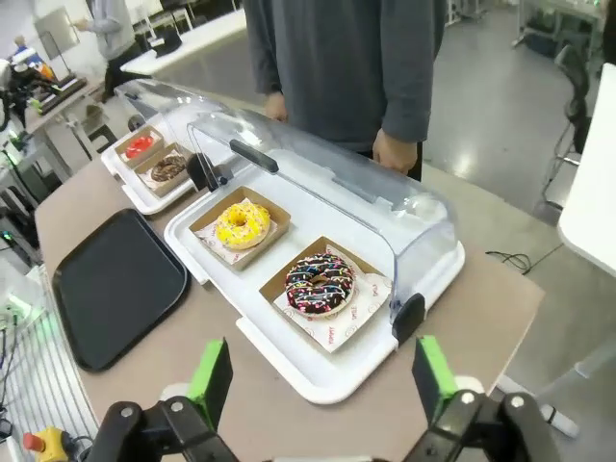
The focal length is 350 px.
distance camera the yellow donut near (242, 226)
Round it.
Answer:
22 in
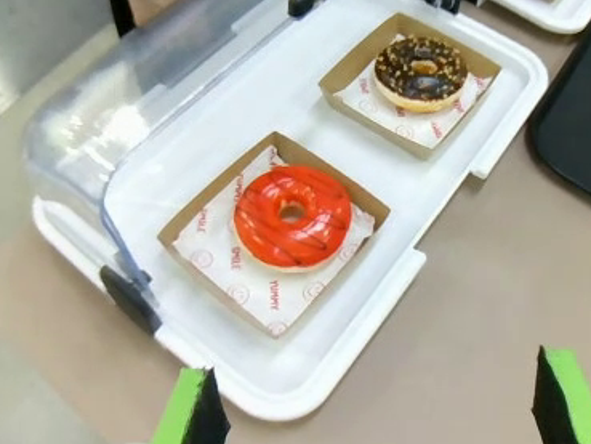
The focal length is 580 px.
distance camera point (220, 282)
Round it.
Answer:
18 in
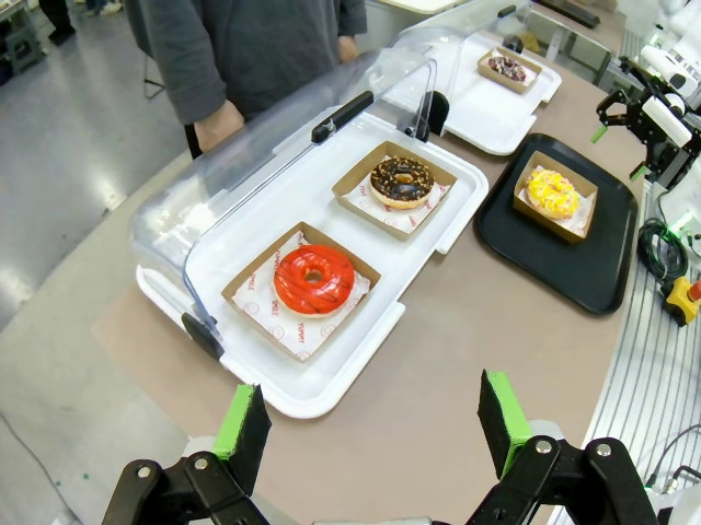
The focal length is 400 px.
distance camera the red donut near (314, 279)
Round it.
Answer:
18 in
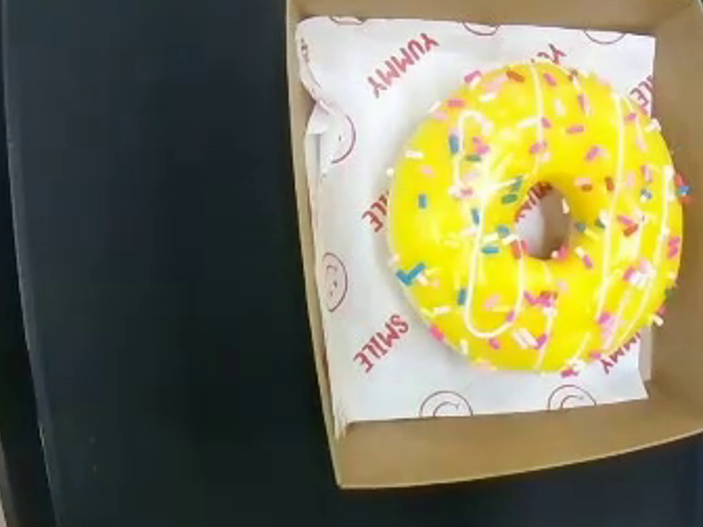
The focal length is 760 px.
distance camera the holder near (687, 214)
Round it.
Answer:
9 in
